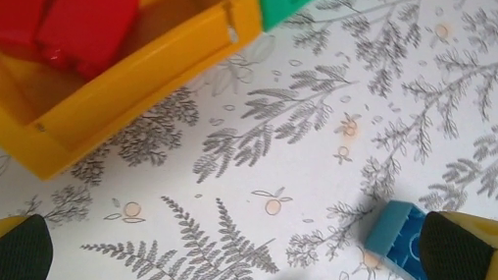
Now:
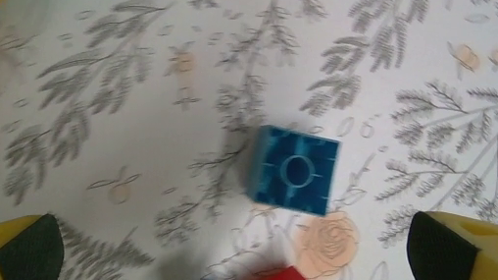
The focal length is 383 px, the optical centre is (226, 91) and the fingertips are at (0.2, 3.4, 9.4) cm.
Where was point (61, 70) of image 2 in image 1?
[265, 95]
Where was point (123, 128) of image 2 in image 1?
[292, 157]
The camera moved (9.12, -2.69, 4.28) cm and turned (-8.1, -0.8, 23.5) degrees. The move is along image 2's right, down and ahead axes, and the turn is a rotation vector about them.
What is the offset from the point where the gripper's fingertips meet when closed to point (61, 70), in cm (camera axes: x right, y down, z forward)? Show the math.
In image 1: (265, 95)
Lens distortion: small
Corrected for the turn = (265, 95) rotated by (8.1, 0.8, -23.5) degrees = (258, 25)
Disparity in x = 258 − 61 = 197 px
Pixels from centre = 258 − 226 = 32 px
Depth = (focal length × move right − pixels from centre × move ahead) ÷ disparity = (383 × 9.12 − 32 × 4.28) ÷ 197 = (3492.96 − 136.96) ÷ 197 = 3356 ÷ 197 = 17.0 cm
Right of the camera = (x − centre x) × depth ÷ focal length = (61 − 226) × 17.0 ÷ 383 = -7.3 cm
Down from the camera = (y − centre y) × depth ÷ focal length = (70 − 91) × 17.0 ÷ 383 = -0.9 cm
Offset = (right, down, depth) − fingertips = (-7.3, -0.9, 17.0) − (0.2, 3.4, 9.4) = (-7.5, -4.3, 7.6) cm
Would closing now pinch that exact spot? no
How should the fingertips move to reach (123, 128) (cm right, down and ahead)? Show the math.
In image 1: (292, 157)
Lens distortion: small
Corrected for the turn = (292, 157) rotated by (8.1, 0.8, -23.5) degrees = (307, 71)
Disparity in x = 307 − 123 = 184 px
Pixels from centre = 307 − 226 = 81 px
Depth = (focal length × move right − pixels from centre × move ahead) ÷ disparity = (383 × 9.12 − 81 × 4.28) ÷ 184 = (3492.96 − 346.68) ÷ 184 = 3146.28 ÷ 184 = 17.1 cm
Right of the camera = (x − centre x) × depth ÷ focal length = (123 − 226) × 17.1 ÷ 383 = -4.6 cm
Down from the camera = (y − centre y) × depth ÷ focal length = (128 − 91) × 17.1 ÷ 383 = 1.7 cm
Offset = (right, down, depth) − fingertips = (-4.6, 1.7, 17.1) − (0.2, 3.4, 9.4) = (-4.8, -1.7, 7.7) cm
Would closing now pinch that exact spot? no
